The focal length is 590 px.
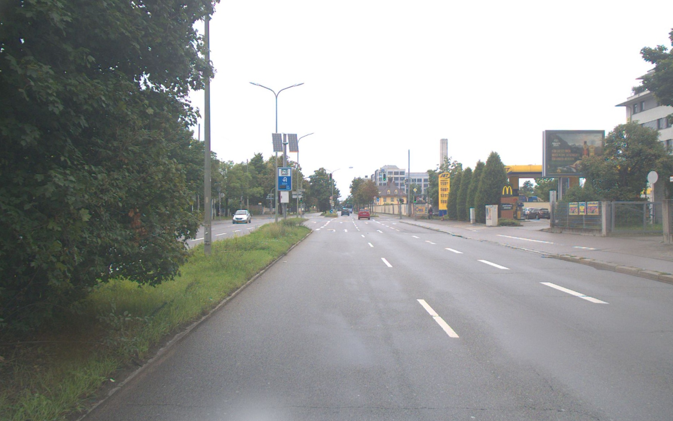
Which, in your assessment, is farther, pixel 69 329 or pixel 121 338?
pixel 69 329

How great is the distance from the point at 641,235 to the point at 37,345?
94.7 feet

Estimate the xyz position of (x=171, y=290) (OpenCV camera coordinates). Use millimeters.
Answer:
(-2254, 1044, 8069)

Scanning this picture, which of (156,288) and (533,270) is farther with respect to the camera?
(533,270)

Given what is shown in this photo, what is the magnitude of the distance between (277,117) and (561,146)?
20234mm

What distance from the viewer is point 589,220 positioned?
106 ft

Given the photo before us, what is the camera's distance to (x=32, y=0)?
3.79 metres

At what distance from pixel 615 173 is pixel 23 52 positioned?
33.2 m

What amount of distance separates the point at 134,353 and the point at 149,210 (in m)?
1.51

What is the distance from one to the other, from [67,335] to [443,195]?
73.7 metres

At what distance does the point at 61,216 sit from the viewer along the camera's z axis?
477cm

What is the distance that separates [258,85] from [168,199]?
39375 mm

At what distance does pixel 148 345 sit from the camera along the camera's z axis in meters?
5.74

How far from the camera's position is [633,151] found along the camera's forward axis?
3276cm

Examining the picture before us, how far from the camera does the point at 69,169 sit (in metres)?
5.02

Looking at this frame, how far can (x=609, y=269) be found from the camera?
17.0 meters

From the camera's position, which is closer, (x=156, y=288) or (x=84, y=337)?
(x=84, y=337)

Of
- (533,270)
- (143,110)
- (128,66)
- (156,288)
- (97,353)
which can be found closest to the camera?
(97,353)

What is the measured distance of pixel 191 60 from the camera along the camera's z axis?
616cm

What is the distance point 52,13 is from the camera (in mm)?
3882

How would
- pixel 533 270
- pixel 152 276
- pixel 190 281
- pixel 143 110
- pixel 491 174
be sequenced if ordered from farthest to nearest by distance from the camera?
pixel 491 174, pixel 533 270, pixel 190 281, pixel 152 276, pixel 143 110

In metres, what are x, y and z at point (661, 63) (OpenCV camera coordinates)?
(10.61, -4.59, 19.06)

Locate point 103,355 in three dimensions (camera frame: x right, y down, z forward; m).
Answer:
(-2.03, 1.20, 5.15)
